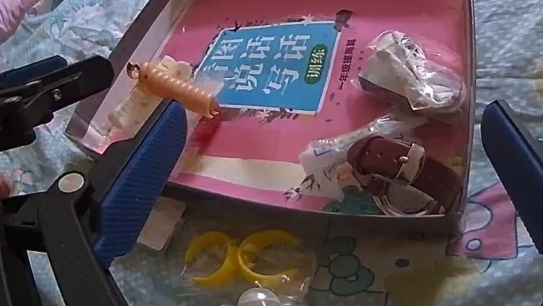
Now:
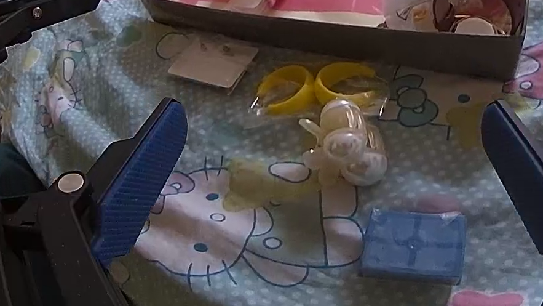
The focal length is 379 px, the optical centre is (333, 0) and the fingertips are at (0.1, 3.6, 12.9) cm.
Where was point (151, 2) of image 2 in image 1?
[81, 146]
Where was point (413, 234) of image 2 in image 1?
out of view
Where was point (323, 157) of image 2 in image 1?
out of view
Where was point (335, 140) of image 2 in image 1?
out of view
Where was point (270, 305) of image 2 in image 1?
out of view
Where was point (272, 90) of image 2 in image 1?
[200, 257]
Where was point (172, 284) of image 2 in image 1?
out of view
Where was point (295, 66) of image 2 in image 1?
[219, 233]
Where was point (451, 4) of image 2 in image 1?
[380, 162]
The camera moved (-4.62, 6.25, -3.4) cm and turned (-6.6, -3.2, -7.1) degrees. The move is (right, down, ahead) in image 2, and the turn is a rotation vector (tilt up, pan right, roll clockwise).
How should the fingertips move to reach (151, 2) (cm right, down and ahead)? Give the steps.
Match in image 1: (81, 146)
Lens distortion: too large to triangulate
Depth by eye ≈ 29.2 cm
Right of the camera ≈ -15.3 cm
Down from the camera ≈ 0.1 cm
Offset = (right, down, depth) − fingertips = (-15.3, 0.1, 29.2) − (0.1, 3.6, 12.9) = (-15.4, -3.5, 16.3) cm
Would closing now pinch that exact spot? no
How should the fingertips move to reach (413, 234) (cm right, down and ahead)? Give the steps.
Match in image 1: out of view, so can't triangulate
Depth by eye ≈ 13.2 cm
Right of the camera ≈ 3.3 cm
Down from the camera ≈ 9.6 cm
Offset = (right, down, depth) − fingertips = (3.3, 9.6, 13.2) − (0.1, 3.6, 12.9) = (3.2, 6.0, 0.3) cm
Would closing now pinch that exact spot? no
